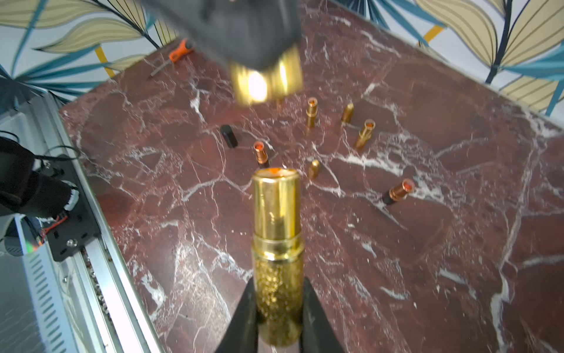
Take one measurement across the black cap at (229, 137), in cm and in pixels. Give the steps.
Real size ≈ 4.4 cm
Opposite edges: (223, 125), (234, 147)
Size in pixels = √((234 − 223)² + (147 − 125)²) = 25 px
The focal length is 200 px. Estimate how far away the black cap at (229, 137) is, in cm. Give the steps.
Distance from the camera = focal length × real size ÷ size in pixels = 200 × 4.4 ÷ 25 = 35.2 cm
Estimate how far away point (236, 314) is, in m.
0.071
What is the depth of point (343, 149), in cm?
36.9
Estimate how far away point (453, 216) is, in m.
0.311
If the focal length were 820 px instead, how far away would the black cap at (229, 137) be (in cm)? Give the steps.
Distance from the camera = focal length × real size ÷ size in pixels = 820 × 4.4 ÷ 25 = 144.3 cm
